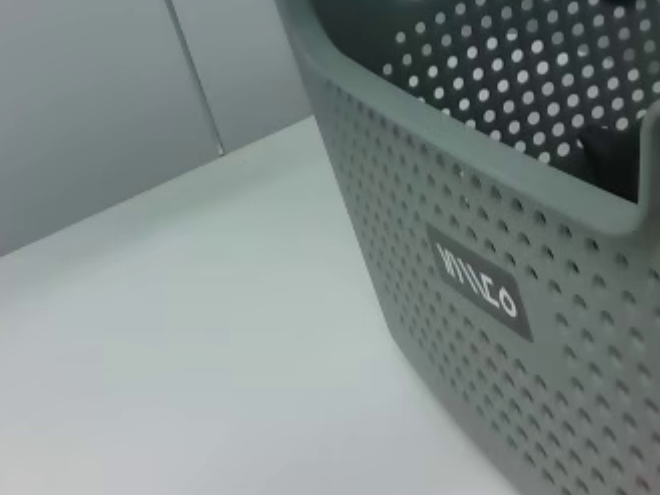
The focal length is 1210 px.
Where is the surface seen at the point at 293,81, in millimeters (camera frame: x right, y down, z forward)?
(-25, -116, 839)

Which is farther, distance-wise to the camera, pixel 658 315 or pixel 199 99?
pixel 199 99

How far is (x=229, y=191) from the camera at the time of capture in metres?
0.716

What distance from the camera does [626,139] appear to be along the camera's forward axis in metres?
0.532

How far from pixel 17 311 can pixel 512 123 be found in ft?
0.957

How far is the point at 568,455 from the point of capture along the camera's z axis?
0.357 meters

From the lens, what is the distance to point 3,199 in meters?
0.817

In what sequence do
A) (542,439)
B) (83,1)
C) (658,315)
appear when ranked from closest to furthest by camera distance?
(658,315) → (542,439) → (83,1)

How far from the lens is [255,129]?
0.846m

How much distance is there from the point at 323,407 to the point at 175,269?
17.3 centimetres

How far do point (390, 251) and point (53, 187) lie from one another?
1.431 feet

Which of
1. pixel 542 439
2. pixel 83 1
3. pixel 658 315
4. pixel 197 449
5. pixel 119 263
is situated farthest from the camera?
pixel 83 1

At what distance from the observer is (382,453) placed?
47.2cm

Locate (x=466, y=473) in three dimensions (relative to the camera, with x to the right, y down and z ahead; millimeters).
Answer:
(49, 81, 449)

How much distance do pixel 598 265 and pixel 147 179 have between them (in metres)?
0.589

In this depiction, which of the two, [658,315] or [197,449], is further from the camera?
[197,449]

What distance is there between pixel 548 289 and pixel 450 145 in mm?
44

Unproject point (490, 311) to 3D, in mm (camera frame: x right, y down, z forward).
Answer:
(47, 19, 362)

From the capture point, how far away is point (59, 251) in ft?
2.337

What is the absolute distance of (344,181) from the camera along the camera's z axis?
465 mm

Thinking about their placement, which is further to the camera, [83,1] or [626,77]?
[83,1]

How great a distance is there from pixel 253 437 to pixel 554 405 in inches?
7.22

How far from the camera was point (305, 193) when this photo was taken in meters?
0.685
